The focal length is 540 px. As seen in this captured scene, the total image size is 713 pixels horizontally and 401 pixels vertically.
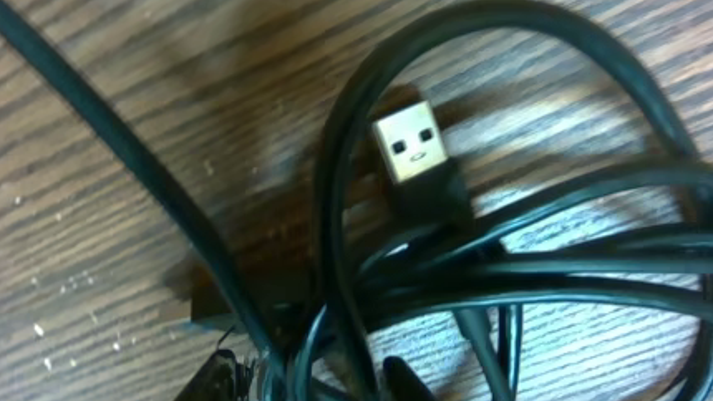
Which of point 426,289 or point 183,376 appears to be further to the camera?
point 183,376

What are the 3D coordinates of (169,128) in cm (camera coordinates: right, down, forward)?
(-3.8, -1.5, 10.7)

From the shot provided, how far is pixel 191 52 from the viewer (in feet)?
0.33

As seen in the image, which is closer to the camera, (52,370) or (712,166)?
(712,166)

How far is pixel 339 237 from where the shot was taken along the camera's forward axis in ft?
0.35

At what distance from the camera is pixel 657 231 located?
4.39 inches

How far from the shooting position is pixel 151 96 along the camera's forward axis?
0.343 ft

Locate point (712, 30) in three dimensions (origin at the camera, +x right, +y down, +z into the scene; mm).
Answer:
(65, -31, 102)

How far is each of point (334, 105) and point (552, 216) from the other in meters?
0.05

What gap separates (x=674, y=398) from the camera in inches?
5.47

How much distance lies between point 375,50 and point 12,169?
3.21 inches

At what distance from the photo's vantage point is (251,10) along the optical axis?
0.10 m

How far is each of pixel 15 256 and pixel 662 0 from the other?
145mm

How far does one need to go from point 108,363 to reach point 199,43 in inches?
3.37

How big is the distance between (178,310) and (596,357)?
101 millimetres

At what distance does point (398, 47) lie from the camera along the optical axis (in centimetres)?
9.9

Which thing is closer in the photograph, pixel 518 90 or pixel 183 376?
pixel 518 90

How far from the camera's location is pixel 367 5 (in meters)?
0.10

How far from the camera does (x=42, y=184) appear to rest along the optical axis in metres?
0.11

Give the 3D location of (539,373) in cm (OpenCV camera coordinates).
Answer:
(4.5, 4.2, 13.6)

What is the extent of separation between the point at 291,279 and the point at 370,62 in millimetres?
50
